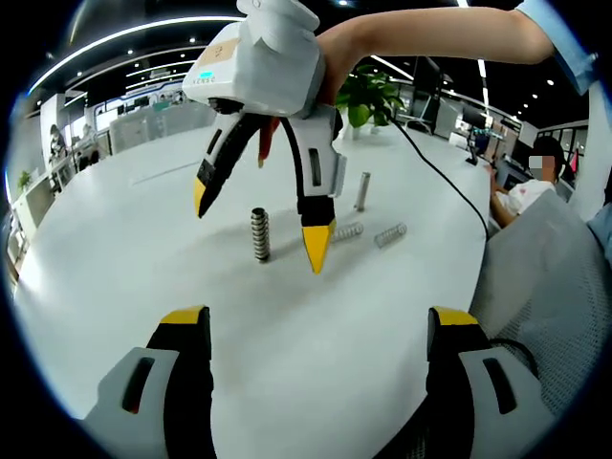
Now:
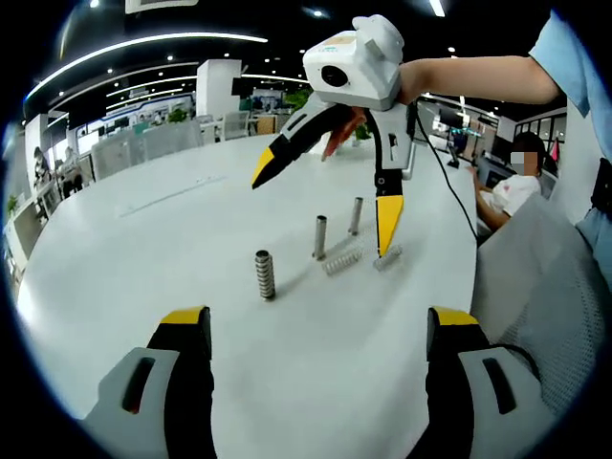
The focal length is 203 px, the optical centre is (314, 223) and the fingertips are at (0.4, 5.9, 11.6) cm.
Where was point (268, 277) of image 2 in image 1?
[263, 236]
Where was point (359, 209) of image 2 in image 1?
[365, 186]
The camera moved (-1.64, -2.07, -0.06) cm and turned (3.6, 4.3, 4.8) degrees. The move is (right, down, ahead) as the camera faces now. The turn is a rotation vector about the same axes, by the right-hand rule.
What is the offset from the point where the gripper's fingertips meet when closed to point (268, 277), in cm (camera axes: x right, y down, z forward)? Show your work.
Same point in image 1: (263, 236)
Lens distortion: too large to triangulate
Depth by eye ≈ 17.5 cm
Right of the camera ≈ -4.1 cm
Down from the camera ≈ 4.9 cm
Offset = (right, down, depth) - fingertips = (-4.1, 4.9, 17.5) - (0.4, 5.9, 11.6) = (-4.5, -1.0, 5.9) cm
If I closed now, would that point be between the fingertips? no
